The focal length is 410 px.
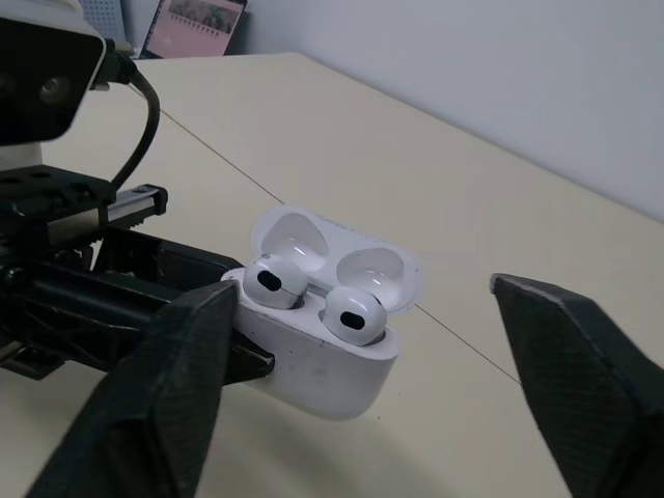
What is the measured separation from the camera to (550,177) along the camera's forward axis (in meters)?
0.593

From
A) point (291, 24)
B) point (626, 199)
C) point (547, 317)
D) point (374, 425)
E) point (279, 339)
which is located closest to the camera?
point (547, 317)

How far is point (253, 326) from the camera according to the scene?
103 mm

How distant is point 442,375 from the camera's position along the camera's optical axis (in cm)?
27.0

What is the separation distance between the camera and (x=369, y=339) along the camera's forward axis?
10.0cm

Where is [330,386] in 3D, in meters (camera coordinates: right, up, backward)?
(-0.001, -0.034, -0.104)

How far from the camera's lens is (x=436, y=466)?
0.219m

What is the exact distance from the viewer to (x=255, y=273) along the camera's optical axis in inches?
4.01

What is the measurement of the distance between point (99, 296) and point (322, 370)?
0.213ft

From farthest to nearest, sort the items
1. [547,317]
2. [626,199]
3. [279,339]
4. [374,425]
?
[626,199], [374,425], [279,339], [547,317]

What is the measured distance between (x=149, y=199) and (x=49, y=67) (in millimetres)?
65

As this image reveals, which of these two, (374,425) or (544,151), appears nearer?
(374,425)

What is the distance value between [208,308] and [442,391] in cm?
21.8

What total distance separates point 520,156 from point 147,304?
0.660 meters

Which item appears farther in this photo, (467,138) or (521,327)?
(467,138)

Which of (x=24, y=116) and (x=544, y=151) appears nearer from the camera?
(x=24, y=116)

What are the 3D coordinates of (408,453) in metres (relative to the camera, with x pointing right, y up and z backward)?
(0.042, -0.111, -0.223)

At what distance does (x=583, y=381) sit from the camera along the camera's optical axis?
0.218ft

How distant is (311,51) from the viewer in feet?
2.780

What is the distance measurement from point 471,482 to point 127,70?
9.77 inches

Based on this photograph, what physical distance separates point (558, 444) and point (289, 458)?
0.167m

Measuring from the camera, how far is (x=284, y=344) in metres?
0.103

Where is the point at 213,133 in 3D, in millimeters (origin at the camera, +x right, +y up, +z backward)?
(-151, 150, -510)
